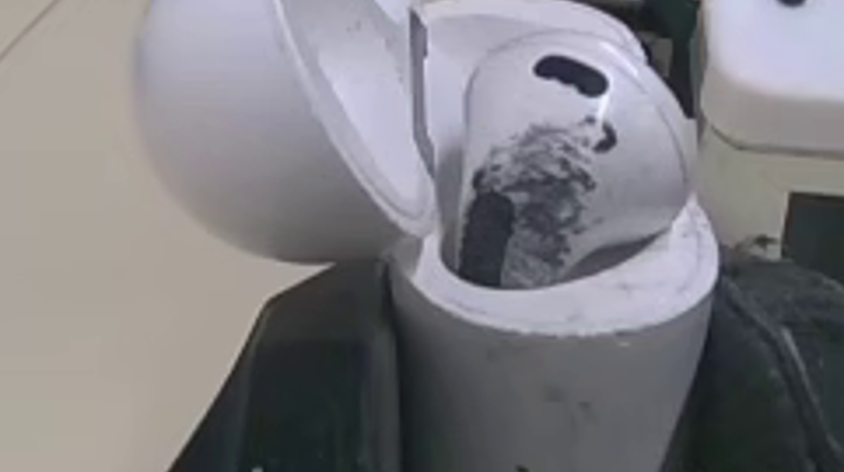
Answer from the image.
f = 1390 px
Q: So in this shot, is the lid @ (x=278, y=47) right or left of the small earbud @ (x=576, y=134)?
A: left
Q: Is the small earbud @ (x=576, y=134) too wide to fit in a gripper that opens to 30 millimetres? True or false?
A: false
